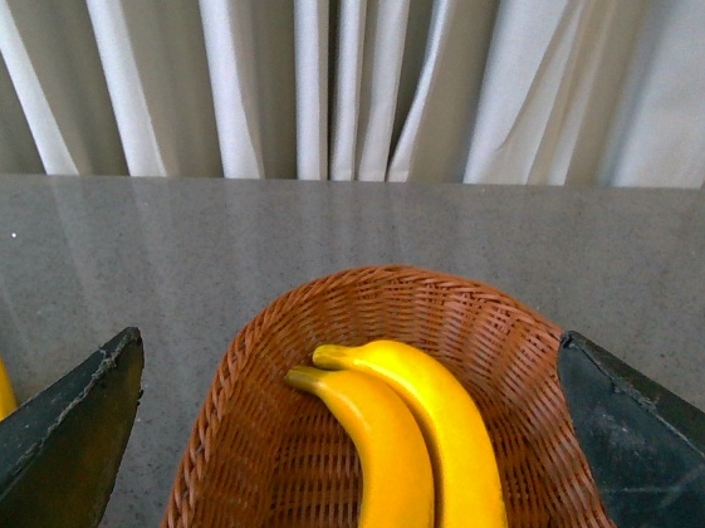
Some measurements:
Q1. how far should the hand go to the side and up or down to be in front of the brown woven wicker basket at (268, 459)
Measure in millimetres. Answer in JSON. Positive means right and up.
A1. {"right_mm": -34, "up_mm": -207}

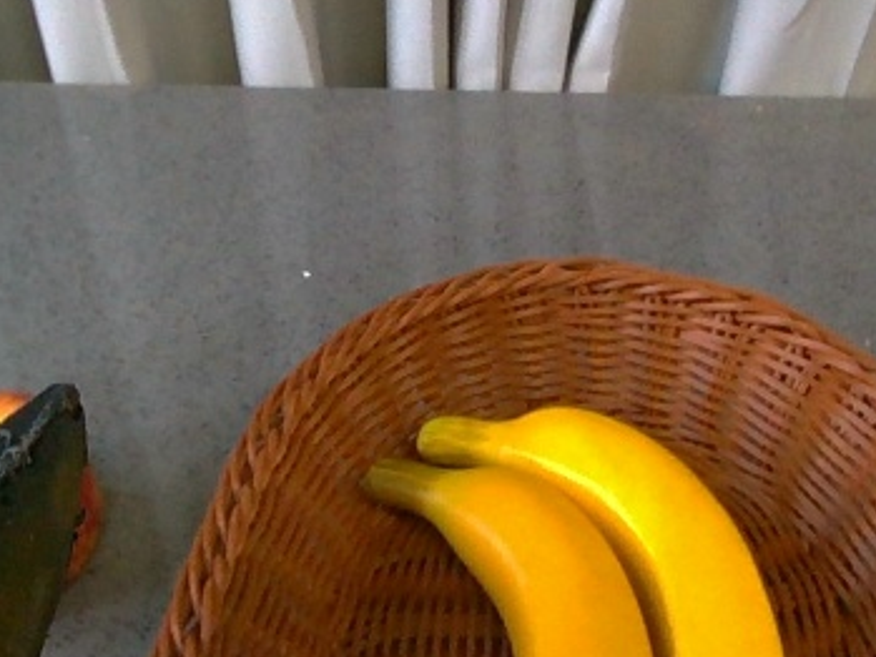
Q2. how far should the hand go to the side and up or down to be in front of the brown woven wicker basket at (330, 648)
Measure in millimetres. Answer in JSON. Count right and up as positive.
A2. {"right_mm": -35, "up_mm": -207}

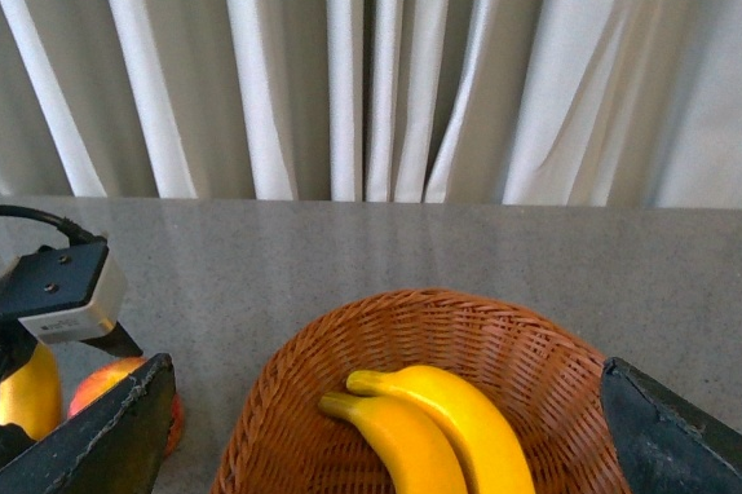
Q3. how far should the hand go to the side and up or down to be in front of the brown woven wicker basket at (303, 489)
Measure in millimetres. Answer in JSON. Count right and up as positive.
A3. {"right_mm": -34, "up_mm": -207}

